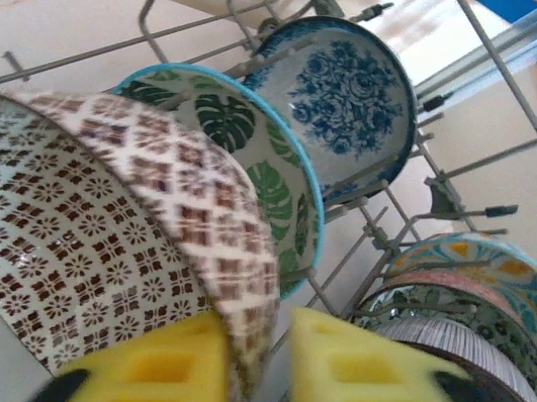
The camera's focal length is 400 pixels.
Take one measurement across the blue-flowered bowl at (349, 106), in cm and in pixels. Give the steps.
True size: about 11.0 cm
Opposite edges: (287, 23), (396, 177)
Size in pixels = sqrt((396 - 287)^2 + (177 - 23)^2) = 189 px
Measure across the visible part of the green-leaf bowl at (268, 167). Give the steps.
True size: about 9.6 cm
Opposite edges: (164, 66), (316, 250)
Size in pixels = sqrt((316 - 164)^2 + (250 - 66)^2) = 239 px
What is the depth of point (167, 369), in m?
0.073
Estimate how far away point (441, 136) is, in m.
0.566
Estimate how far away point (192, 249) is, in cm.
7.3
